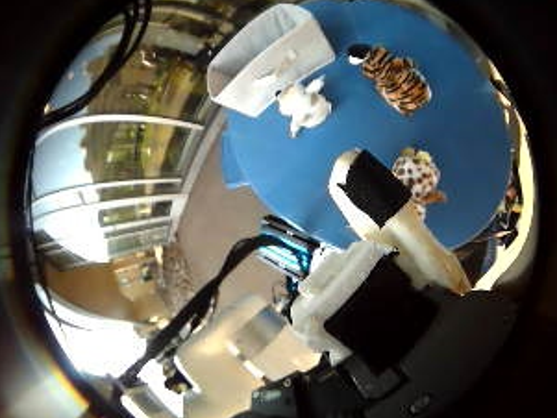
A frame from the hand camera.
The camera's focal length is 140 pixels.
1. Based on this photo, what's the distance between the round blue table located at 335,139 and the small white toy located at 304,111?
97 millimeters
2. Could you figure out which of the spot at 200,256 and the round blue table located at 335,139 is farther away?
the spot at 200,256
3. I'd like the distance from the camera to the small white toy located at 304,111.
276 millimeters
